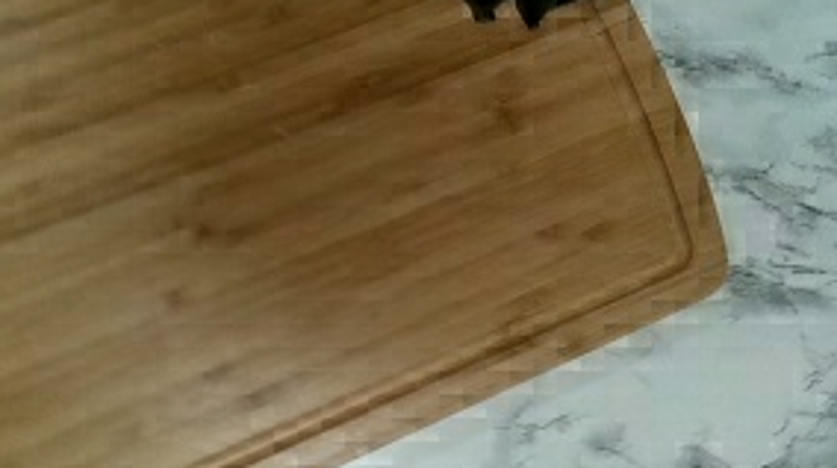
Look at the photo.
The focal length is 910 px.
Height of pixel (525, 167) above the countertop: 1.7 cm
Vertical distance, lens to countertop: 39.3 cm
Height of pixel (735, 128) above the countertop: 0.0 cm
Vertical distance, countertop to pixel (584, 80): 1.8 cm
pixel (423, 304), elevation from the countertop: 1.7 cm
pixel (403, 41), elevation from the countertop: 1.6 cm
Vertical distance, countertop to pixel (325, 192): 1.6 cm
